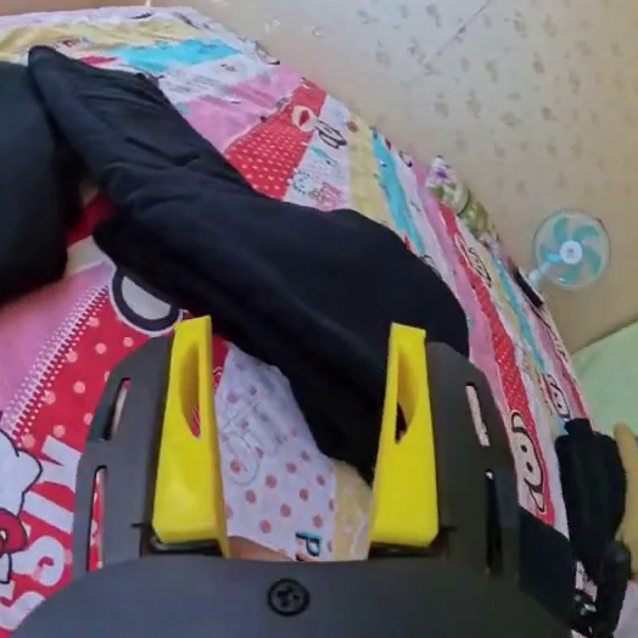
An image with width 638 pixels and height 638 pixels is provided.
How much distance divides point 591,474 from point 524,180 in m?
1.187

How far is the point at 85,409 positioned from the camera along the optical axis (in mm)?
185

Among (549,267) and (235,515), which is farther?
(549,267)

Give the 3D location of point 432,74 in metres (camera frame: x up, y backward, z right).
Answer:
(0.896, -1.045, 0.423)

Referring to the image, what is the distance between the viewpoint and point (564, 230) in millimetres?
1184

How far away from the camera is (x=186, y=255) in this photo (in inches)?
9.44

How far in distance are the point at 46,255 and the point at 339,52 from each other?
1.252m

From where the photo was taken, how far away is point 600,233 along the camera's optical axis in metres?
1.094

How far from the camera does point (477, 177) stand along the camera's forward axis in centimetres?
127.5

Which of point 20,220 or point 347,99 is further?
point 347,99

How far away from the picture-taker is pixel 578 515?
491 mm

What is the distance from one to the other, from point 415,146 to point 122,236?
1.275 m

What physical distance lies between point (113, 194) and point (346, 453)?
283 mm

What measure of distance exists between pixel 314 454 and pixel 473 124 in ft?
4.511

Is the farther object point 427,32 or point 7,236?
point 427,32

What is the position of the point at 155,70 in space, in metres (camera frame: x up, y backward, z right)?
(0.444, -0.474, -0.284)

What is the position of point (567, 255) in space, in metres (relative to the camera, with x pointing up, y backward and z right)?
(0.270, -1.196, 1.029)

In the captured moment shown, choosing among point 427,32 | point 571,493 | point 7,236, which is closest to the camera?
point 7,236

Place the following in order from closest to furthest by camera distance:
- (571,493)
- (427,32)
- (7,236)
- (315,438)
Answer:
(7,236), (315,438), (571,493), (427,32)

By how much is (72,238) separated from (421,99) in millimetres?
1295

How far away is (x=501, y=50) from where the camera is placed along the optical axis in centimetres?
93.7

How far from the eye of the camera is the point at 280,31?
0.970 m

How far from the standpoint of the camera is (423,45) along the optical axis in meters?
0.976
